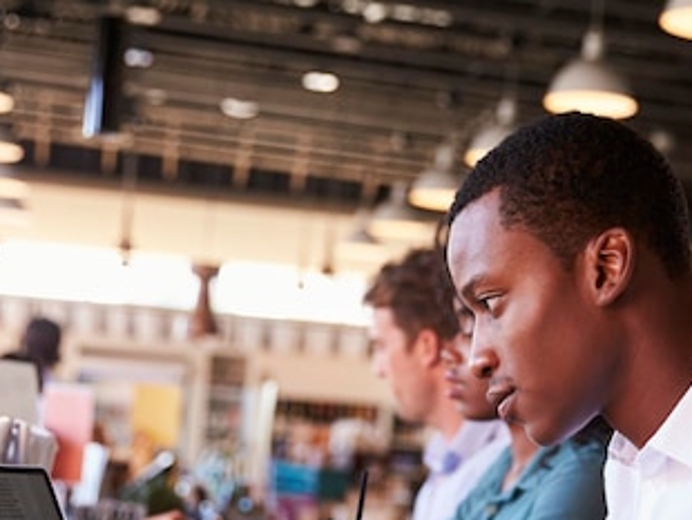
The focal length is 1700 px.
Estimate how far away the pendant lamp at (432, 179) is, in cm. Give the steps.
Edge pixels: (451, 144), (425, 210)
Physical size ≈ 37.8 cm
Size in pixels = √((451 - 425)² + (210 - 144)²) = 71 px
Depth = focal length × physical size / size in pixels = 1700 × 37.8 / 71 = 905.1 cm
